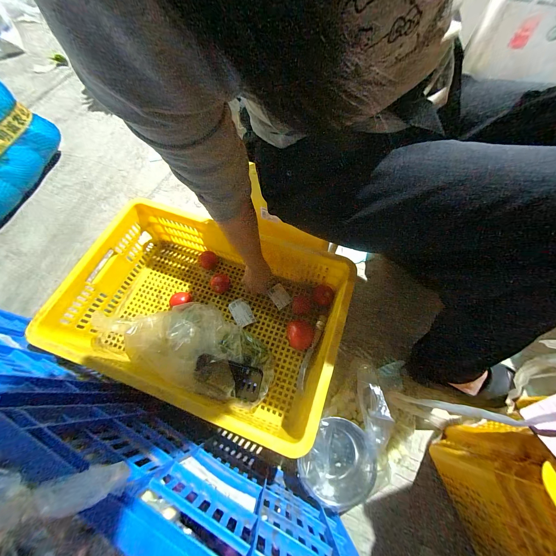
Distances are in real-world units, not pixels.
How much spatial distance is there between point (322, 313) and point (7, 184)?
109.4 centimetres

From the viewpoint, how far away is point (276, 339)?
0.657m

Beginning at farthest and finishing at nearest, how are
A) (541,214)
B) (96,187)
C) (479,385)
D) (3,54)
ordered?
1. (3,54)
2. (96,187)
3. (479,385)
4. (541,214)

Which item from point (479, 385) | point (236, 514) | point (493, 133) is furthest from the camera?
point (479, 385)

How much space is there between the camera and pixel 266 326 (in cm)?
67.1

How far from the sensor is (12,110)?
79.7 cm

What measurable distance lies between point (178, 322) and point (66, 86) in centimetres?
137.0

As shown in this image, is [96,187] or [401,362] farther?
[96,187]

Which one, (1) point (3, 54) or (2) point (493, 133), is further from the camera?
(1) point (3, 54)

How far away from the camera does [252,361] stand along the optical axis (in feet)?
1.969

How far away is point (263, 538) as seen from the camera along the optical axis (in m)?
0.292

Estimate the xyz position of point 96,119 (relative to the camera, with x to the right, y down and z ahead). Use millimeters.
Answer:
(-797, -696, 1052)

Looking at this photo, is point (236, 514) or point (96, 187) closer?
point (236, 514)

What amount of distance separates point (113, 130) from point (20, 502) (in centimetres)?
124.8

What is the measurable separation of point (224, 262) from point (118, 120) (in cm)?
88.2

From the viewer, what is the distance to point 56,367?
0.462 meters

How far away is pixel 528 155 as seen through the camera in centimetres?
27.5

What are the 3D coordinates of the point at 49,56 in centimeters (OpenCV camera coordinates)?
(-118.5, -114.8, 124.3)

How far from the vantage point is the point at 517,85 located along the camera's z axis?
0.370 meters

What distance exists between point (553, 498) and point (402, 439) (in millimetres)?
280

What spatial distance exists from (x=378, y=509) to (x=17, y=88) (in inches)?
82.57

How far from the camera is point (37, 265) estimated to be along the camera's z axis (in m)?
0.762

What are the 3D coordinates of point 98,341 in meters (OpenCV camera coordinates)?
(-0.490, 0.173, 0.655)
